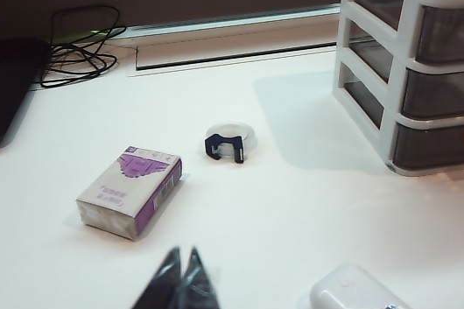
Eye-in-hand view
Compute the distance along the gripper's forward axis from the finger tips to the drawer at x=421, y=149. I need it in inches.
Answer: 8.1
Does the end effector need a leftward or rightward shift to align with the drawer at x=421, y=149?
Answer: right
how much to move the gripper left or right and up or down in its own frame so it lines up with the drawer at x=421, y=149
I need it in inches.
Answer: right by 6.7 and down by 4.4
